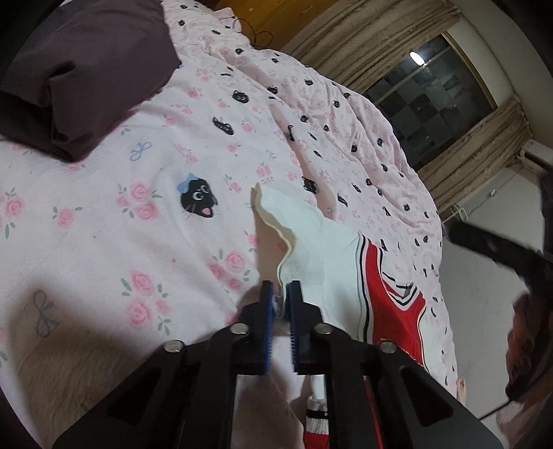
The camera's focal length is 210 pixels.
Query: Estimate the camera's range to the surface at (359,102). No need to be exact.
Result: 0.66 m
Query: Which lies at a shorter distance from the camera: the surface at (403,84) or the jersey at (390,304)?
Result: the jersey at (390,304)
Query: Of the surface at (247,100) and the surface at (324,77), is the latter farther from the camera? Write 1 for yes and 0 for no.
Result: 1
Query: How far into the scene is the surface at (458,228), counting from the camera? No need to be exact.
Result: 0.11 m
